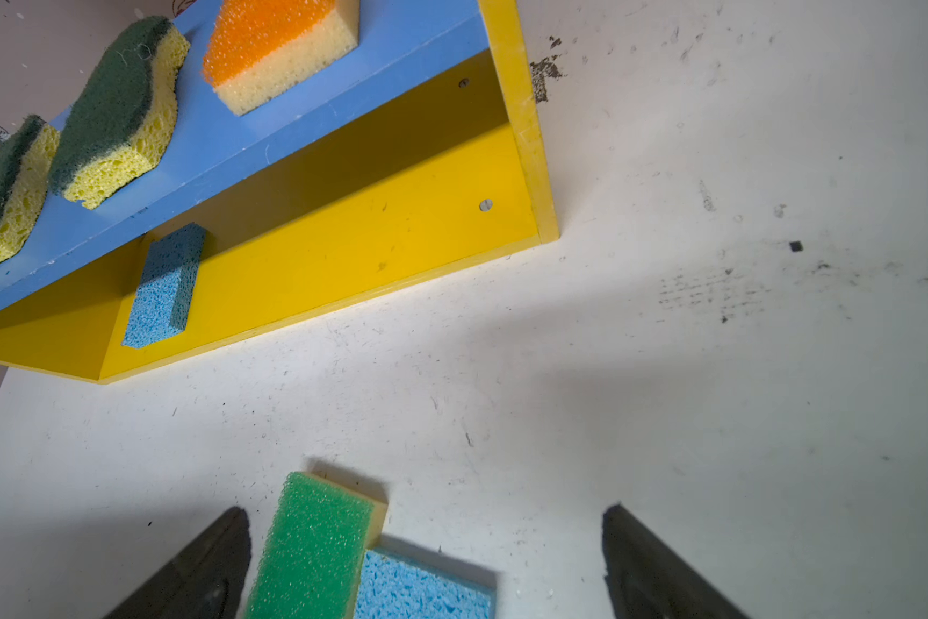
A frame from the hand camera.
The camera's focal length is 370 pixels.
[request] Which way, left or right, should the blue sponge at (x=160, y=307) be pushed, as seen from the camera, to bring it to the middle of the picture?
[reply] right
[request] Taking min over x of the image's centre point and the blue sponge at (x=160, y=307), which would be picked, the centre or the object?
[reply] the object
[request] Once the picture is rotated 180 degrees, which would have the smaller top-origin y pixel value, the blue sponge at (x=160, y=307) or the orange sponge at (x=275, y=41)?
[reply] the blue sponge
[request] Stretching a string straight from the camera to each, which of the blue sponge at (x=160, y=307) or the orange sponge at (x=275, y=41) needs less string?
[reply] the orange sponge
